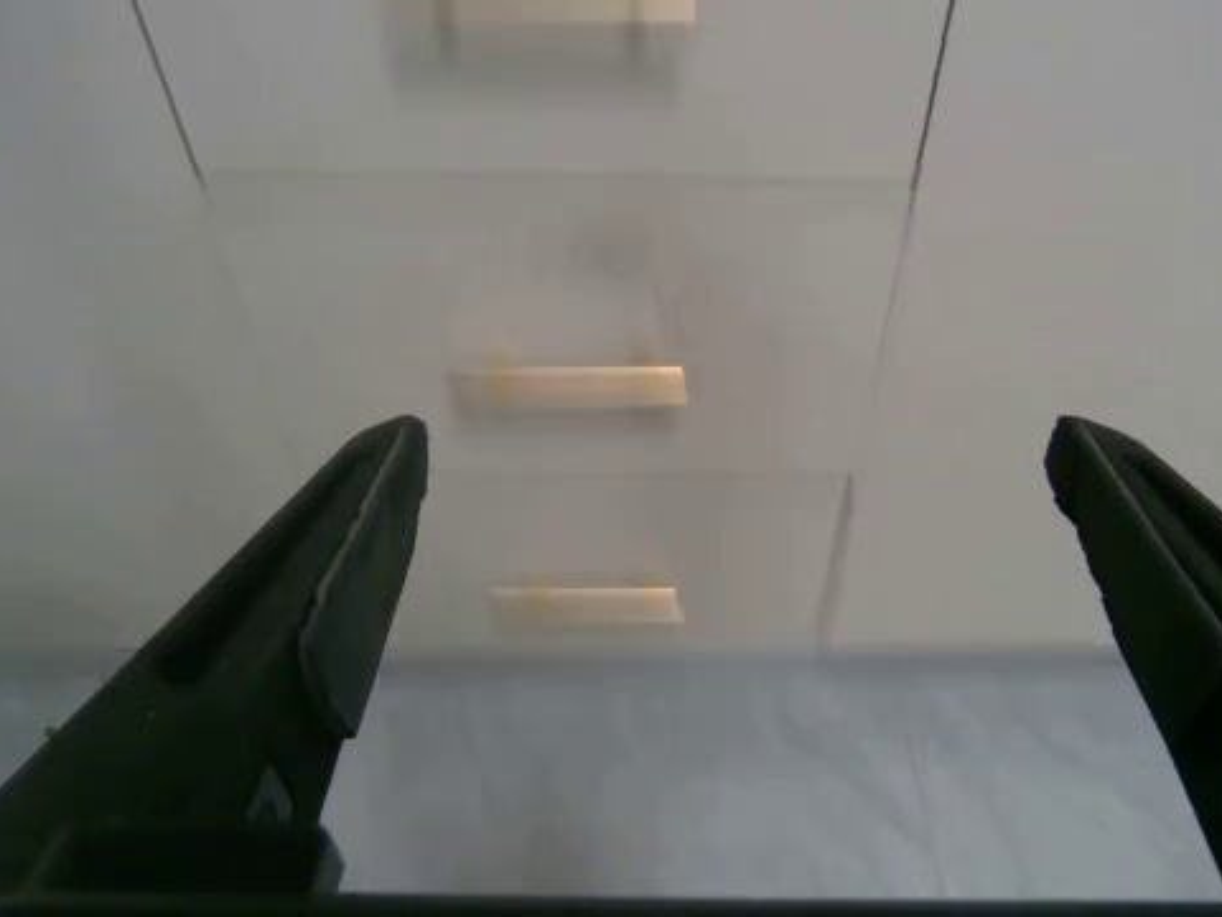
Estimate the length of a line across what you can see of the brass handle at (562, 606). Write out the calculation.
Actual size ≈ 16.1 cm
Edge pixels: (495, 606), (678, 606)
Size in the image = 678 - 495 = 183 px
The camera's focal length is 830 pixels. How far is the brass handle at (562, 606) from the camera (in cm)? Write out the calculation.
Depth = focal length * actual size / size in the image = 830 * 16.1 / 183 = 73.0 cm
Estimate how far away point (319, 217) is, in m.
0.468
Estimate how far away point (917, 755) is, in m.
0.733
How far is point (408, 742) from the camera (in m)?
0.731
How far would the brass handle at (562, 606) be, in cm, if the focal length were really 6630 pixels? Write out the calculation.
Depth = focal length * actual size / size in the image = 6630 * 16.1 / 183 = 583.3 cm
